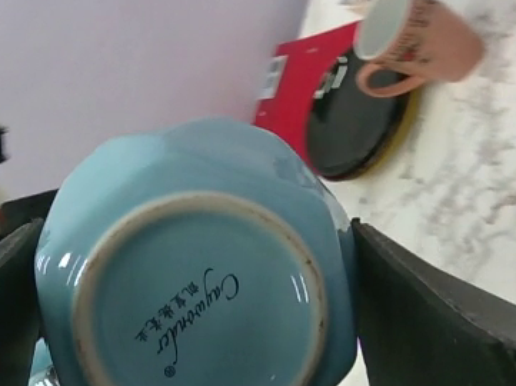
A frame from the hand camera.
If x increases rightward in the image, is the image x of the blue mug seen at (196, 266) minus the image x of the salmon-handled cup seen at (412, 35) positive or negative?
negative
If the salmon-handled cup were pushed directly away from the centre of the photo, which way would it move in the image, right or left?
right
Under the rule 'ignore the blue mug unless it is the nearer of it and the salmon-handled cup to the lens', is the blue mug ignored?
no
